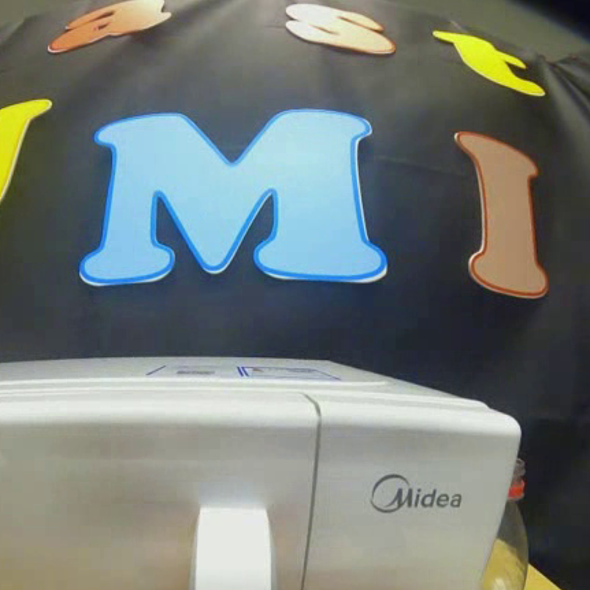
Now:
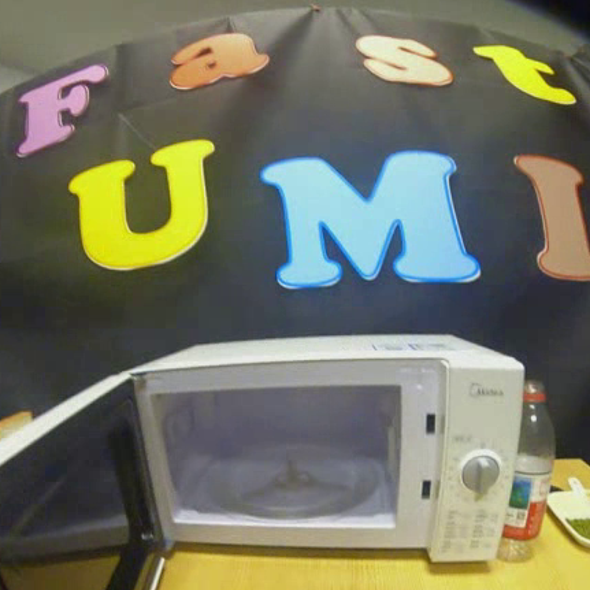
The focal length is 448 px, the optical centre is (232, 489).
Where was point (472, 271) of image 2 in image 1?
[375, 268]
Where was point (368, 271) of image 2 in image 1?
[215, 261]
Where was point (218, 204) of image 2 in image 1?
[30, 174]
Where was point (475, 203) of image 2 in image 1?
[391, 178]
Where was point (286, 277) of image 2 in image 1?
[93, 269]
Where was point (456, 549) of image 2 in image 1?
out of view
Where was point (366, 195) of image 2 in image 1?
[232, 157]
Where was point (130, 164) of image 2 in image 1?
out of view
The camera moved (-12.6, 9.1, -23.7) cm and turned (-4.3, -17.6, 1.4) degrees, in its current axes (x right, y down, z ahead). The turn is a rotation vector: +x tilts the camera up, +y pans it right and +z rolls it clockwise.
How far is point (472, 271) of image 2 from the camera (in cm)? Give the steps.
Match in image 1: (375, 268)
Lens distortion: too large to triangulate
Estimated depth ≈ 58.3 cm
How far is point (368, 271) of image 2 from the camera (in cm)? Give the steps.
Match in image 1: (215, 261)
Lens distortion: too large to triangulate
Estimated depth ≈ 64.7 cm
